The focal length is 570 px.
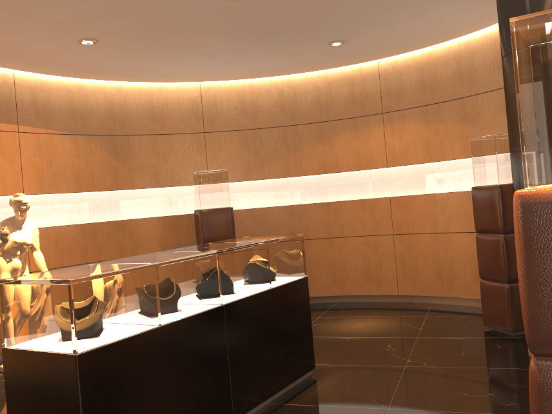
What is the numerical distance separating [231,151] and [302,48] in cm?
207

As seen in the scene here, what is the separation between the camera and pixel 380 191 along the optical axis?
311 inches

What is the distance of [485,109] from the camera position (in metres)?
6.81

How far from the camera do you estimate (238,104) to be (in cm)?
829

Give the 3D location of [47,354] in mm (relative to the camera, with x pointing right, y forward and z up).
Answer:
(-1176, 2940, -758)

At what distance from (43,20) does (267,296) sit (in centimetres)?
317

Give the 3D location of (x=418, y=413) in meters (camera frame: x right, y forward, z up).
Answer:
(0.98, 3.95, -1.41)

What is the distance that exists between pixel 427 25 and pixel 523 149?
5048 mm

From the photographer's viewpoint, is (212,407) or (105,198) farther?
(105,198)

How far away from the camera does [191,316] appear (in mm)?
3603

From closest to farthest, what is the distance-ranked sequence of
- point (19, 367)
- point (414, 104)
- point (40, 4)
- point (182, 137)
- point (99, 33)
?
1. point (19, 367)
2. point (40, 4)
3. point (99, 33)
4. point (414, 104)
5. point (182, 137)

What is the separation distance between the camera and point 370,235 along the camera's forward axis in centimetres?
800

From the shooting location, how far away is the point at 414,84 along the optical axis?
753cm

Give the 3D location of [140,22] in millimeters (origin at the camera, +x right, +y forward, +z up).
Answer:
(-1270, 5332, 1737)

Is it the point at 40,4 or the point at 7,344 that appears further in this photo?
the point at 40,4

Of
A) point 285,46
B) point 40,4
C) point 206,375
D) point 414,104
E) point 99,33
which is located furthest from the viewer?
point 414,104

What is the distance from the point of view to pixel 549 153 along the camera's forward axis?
1640 millimetres

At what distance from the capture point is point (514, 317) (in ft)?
18.5

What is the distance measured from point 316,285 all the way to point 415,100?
9.54 feet

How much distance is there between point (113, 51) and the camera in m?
6.23

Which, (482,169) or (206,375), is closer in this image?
(206,375)

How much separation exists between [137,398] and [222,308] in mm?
904

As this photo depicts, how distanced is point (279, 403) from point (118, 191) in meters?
4.31
